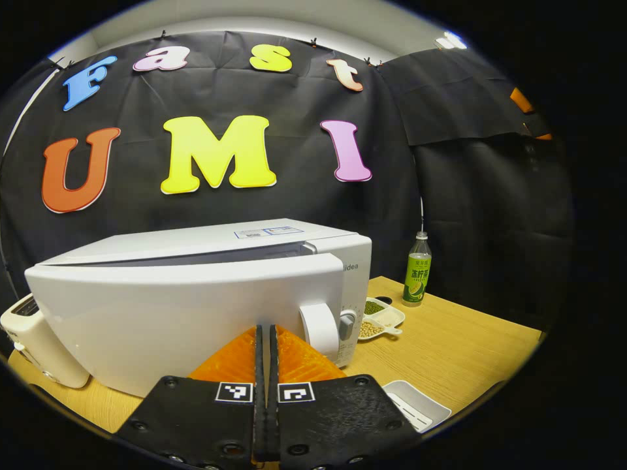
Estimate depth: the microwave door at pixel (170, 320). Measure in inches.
Maybe 4.2 in.
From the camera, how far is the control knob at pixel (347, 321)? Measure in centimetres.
Somewhere near 20.9 cm.
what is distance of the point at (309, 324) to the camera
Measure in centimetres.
It's roughly 13.1 cm from the lens.
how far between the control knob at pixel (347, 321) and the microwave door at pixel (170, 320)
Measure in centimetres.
I'd say 17.5 cm.
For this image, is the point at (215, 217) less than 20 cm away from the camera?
no
